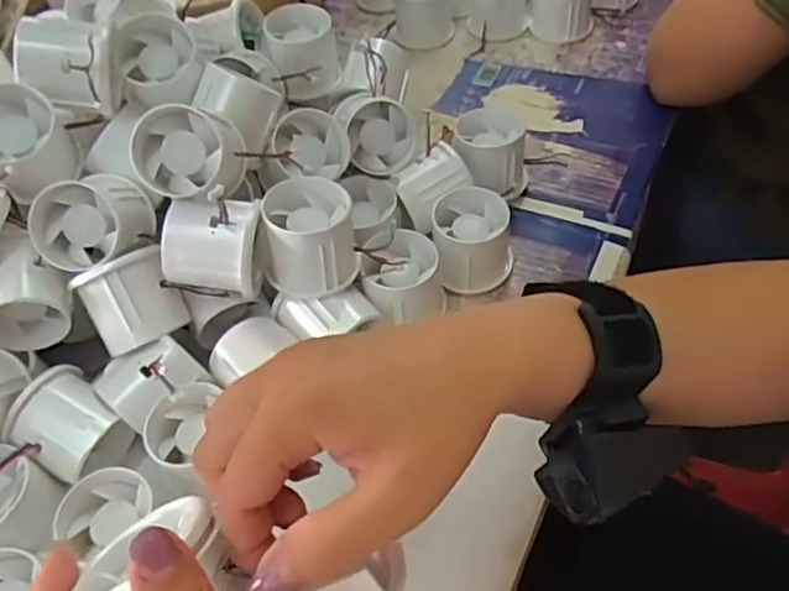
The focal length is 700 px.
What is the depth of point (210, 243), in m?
0.381
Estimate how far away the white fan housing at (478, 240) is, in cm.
47.0
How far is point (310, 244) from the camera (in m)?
0.390
